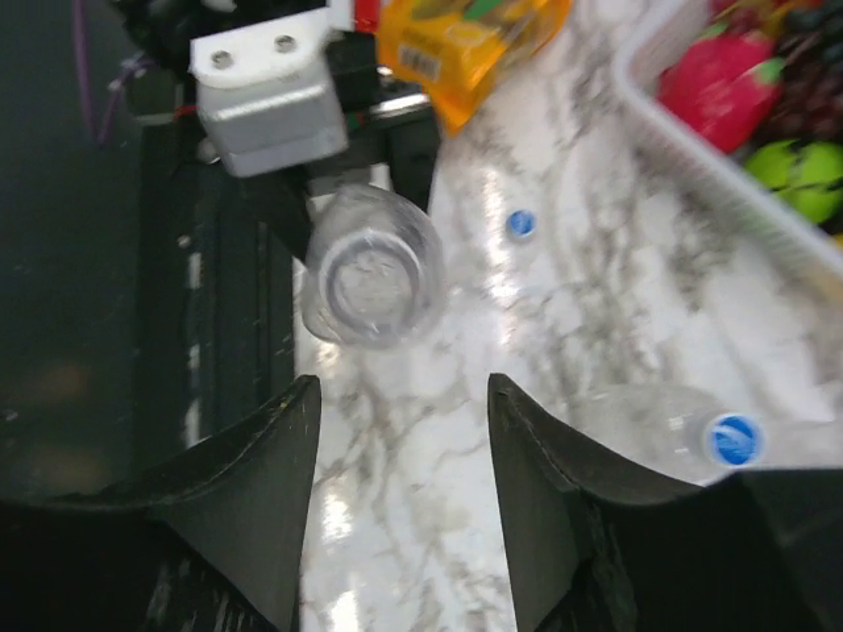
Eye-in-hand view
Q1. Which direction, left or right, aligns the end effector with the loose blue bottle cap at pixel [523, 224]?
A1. Right

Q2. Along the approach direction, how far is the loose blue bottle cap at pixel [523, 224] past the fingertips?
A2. 30.3 cm

